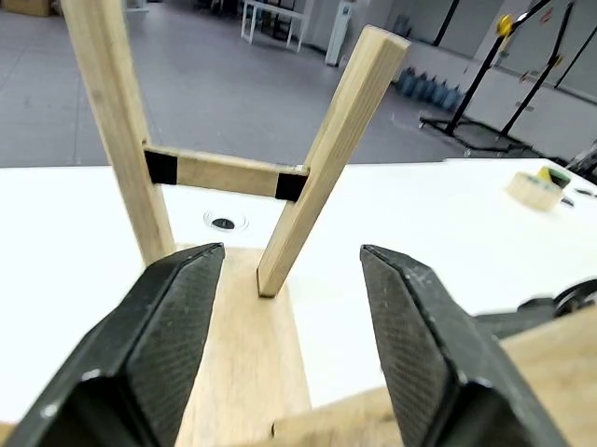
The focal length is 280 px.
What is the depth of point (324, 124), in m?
0.20
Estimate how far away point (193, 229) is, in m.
0.34
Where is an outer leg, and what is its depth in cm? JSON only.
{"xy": [380, 50], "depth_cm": 15.1}
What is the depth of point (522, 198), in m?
0.72
